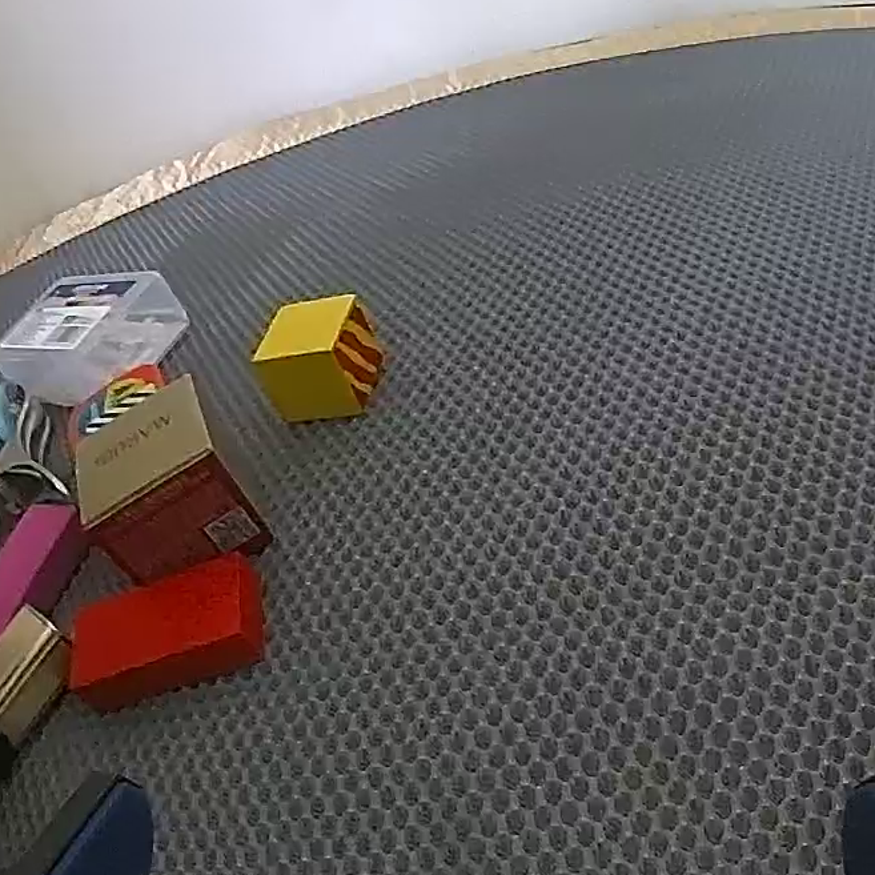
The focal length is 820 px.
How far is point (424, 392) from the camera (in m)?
0.291
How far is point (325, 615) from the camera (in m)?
0.239
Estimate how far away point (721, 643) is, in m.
0.204
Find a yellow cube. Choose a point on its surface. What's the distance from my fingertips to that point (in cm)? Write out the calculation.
Where the fingertips would meet: pixel (506, 768), depth ≈ 12.9 cm
Yellow cube: pixel (320, 356), depth ≈ 26.4 cm
Forward = object depth - fingertip depth = 26.4 - 12.9 = 13.5 cm
Right of the fingertips ≈ -6.1 cm
Down from the fingertips ≈ -9.9 cm
Total distance = sqrt(forward^2 + right^2 + down^2) = sqrt(13.5^2 + (-6.1)^2 + (-9.9)^2) = 17.8 cm
